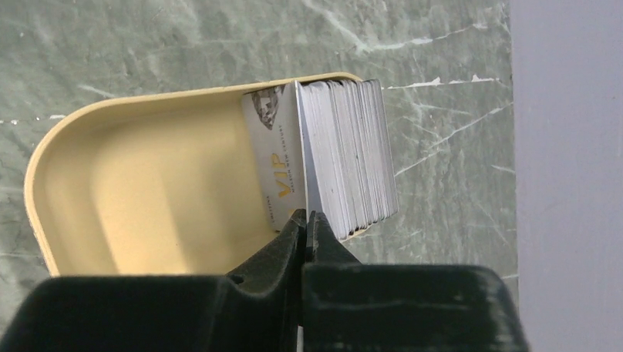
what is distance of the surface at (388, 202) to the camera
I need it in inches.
8.0 in
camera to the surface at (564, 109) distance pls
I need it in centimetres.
38.4 cm
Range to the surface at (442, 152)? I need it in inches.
13.4 in
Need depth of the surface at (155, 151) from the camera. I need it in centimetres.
17.4 cm
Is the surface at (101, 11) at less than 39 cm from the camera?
Yes
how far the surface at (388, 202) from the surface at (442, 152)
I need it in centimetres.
16.7 cm
